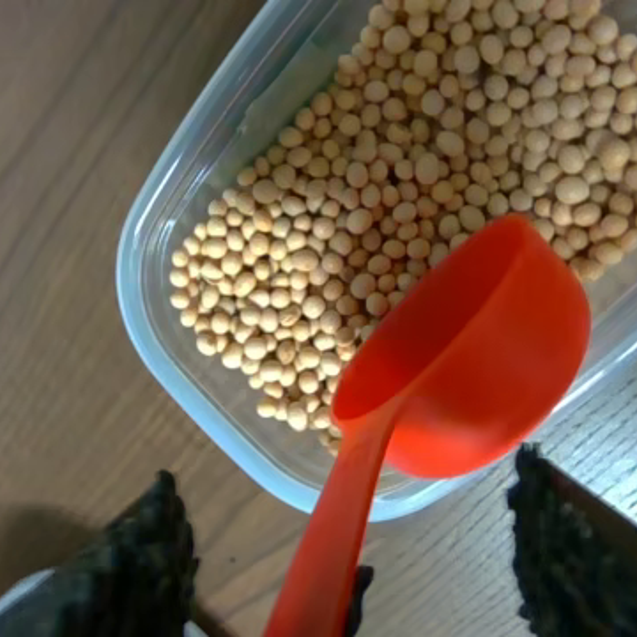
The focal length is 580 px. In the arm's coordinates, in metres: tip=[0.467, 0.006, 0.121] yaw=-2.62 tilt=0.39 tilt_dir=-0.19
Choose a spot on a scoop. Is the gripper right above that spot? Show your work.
Scoop: at (457, 377)
Going straight down, the gripper lands at: (436, 350)
Gap right in the picture ≈ 0.018 m
Gap up in the picture ≈ 0.021 m, ignoring height (the point only appears below the landing spot because of the viewpoint)
Picture right, in the arm's axes = (cos(yaw), sin(yaw)) = (cos(-2.62), sin(-2.62)) = (-0.867, -0.498)
Picture up, in the arm's axes = (-sin(yaw), cos(yaw)) = (0.498, -0.867)
Move = gap right × picture right + gap up × picture up = 0.018 × (-0.867, -0.498) + 0.021 × (0.498, -0.867) = (-0.005, -0.027) m
Goal = tip + move = (0.467, 0.006) + (-0.005, -0.027) = (0.462, -0.021) m
Distance to move = √((-0.005)² + (-0.027)²) = 0.027 m
Lined up (within 0.02 m)? 0.027 ≥ 0.02, so no
